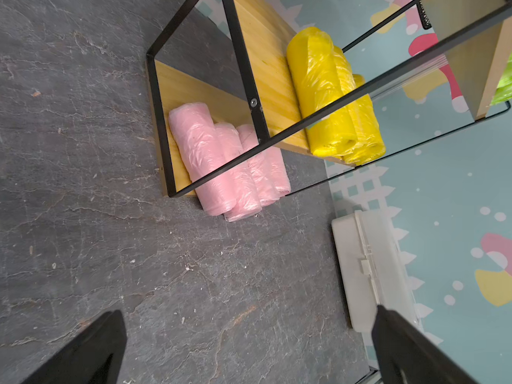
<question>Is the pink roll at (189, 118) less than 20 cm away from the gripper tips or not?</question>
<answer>No</answer>
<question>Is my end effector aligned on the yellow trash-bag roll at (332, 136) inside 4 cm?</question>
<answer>No</answer>
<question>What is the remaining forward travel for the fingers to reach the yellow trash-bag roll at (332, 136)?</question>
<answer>To be level with the yellow trash-bag roll at (332, 136), the gripper must still advance 20.1 cm.</answer>
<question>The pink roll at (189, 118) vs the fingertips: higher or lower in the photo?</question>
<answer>In the photo, the pink roll at (189, 118) appears higher than the fingertips.</answer>
